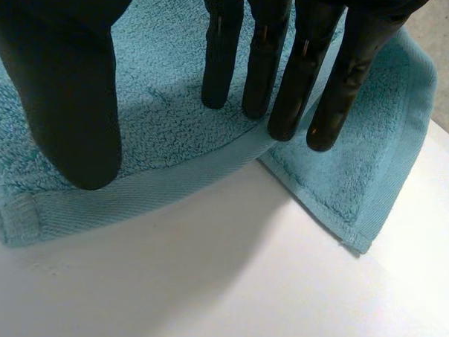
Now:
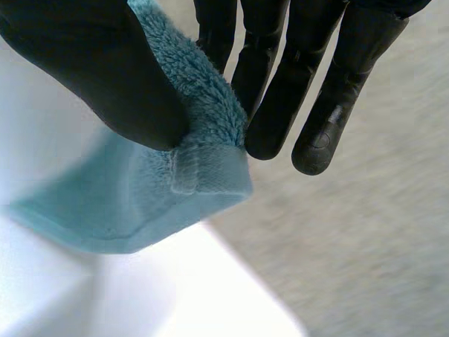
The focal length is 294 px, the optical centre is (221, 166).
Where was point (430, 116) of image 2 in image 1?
out of view
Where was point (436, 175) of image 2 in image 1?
out of view
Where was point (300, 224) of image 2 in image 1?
out of view
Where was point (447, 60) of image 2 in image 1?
out of view
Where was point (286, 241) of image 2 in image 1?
out of view
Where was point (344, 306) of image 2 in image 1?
out of view
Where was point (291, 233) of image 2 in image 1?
out of view
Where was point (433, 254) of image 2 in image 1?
out of view
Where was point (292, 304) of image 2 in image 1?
out of view
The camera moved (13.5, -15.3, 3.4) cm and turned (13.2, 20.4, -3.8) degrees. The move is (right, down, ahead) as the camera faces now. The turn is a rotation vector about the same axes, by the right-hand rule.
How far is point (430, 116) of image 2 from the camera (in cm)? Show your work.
Same point in image 1: out of view, so can't triangulate
Estimated depth ≈ 53.1 cm
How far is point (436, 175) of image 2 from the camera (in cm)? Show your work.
Same point in image 1: out of view, so can't triangulate
Estimated depth ≈ 53.9 cm
